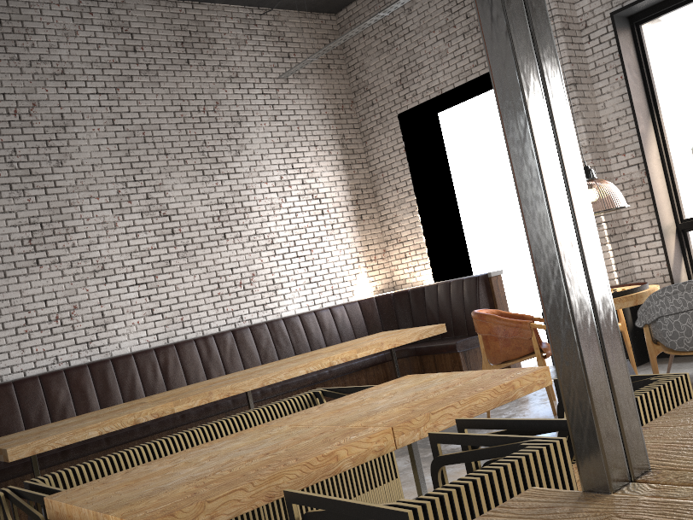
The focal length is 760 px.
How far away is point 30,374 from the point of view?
729 cm

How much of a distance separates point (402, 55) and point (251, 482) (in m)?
7.75

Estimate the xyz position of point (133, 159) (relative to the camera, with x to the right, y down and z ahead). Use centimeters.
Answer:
(-228, -108, 825)

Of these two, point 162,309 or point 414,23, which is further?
point 414,23

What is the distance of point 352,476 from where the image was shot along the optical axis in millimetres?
4178

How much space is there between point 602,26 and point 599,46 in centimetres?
18

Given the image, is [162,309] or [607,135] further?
[162,309]

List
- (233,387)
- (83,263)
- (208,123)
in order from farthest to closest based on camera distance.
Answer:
(208,123) > (83,263) > (233,387)

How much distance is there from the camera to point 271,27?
9641mm

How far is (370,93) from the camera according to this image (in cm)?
1001

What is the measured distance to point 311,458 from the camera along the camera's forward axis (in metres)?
2.66

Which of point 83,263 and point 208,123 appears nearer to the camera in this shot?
point 83,263

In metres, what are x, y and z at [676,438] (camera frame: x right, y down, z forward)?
(0.41, 0.22, 0.93)

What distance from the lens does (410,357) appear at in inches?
340

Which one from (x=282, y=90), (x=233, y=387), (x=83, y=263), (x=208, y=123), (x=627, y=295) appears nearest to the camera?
(x=627, y=295)

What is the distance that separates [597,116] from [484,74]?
1.61 meters

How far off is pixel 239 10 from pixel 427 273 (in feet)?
13.2

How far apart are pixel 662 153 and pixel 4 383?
6.40 meters

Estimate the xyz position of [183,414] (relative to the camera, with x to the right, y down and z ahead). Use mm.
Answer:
(-1497, 1425, 7067)

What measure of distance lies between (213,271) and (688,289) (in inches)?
212

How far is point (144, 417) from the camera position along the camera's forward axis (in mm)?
5612

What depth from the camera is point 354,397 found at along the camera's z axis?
388 centimetres

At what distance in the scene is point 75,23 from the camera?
8105 mm
